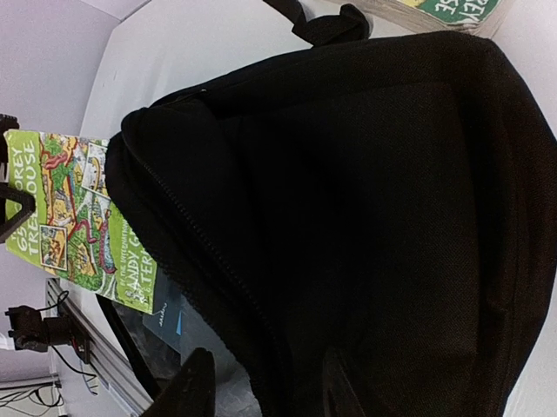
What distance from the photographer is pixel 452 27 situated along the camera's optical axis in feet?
0.530

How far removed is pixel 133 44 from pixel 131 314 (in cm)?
54.1

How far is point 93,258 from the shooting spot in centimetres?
21.9

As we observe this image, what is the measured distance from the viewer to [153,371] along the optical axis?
273mm

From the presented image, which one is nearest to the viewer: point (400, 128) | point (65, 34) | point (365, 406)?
point (365, 406)

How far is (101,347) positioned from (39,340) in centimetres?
14.5

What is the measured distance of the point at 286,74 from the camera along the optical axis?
0.171m

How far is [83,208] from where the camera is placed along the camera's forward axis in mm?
217

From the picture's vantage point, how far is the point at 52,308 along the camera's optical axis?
593 mm

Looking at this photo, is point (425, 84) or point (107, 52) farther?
point (107, 52)

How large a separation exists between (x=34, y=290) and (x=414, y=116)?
87.3 cm

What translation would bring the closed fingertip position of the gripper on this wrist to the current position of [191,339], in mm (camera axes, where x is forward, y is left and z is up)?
(129, 68, -55)

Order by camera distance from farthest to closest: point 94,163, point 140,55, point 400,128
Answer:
1. point 140,55
2. point 94,163
3. point 400,128

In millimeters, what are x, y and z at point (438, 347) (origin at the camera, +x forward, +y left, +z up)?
(130, -87, -73)

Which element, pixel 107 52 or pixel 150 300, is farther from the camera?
pixel 107 52

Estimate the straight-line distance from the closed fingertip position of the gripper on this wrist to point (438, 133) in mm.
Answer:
128

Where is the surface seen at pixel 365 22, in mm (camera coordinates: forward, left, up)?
(225, -84, 169)

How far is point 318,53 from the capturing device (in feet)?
0.522

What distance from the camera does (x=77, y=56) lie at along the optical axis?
605mm

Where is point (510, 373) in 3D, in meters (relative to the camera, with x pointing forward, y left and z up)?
(0.107, -0.127, -0.087)

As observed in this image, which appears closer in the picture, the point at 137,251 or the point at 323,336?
the point at 323,336

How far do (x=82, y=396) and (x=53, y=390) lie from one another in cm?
23.5

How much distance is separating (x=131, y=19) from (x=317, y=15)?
1.842 ft

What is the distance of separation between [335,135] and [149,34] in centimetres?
52.7

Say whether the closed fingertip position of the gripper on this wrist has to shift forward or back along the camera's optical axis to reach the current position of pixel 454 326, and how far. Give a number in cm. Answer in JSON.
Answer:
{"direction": "forward", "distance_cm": 3.3}

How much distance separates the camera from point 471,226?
127mm

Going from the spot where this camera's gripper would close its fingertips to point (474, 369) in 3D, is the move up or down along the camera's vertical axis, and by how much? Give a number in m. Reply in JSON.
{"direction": "down", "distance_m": 0.035}
